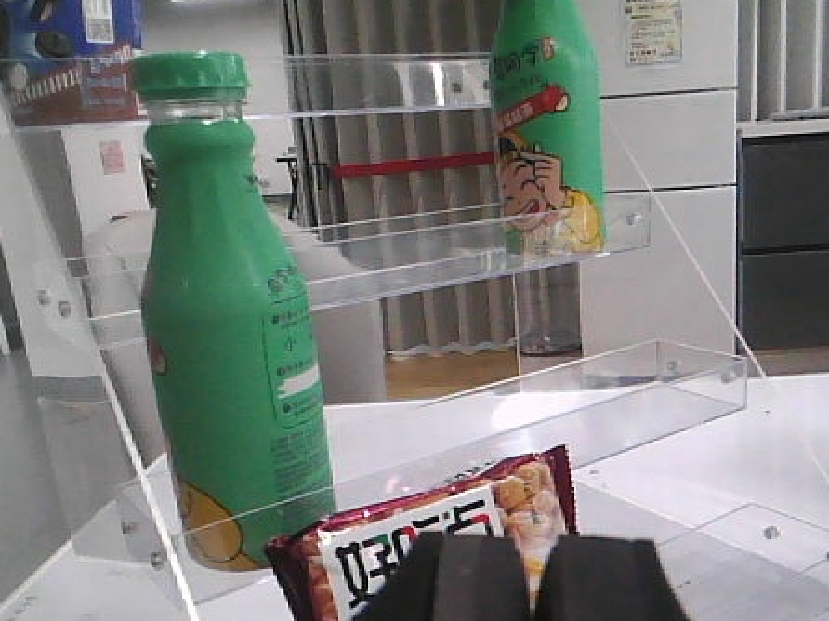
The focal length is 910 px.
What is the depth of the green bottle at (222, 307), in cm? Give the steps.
Physical span ≈ 6.4 cm
Endpoints: (143, 321), (308, 293)
Span in the image = √((308 − 143)² + (321 − 293)²) = 167 px
Depth = focal length × physical span / span in the image = 910 × 6.4 / 167 = 34.9 cm
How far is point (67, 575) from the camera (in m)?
0.610
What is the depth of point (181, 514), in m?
0.385
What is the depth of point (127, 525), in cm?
40.3
